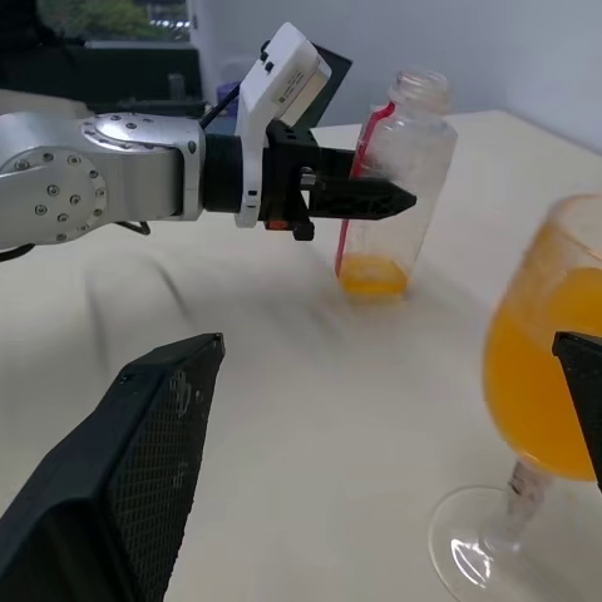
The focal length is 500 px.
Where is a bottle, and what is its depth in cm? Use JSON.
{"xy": [405, 144], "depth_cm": 31.0}
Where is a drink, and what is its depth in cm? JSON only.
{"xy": [598, 301], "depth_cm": 14.0}
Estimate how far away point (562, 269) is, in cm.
14.4
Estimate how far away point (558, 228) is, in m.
0.15
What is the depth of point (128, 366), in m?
0.08
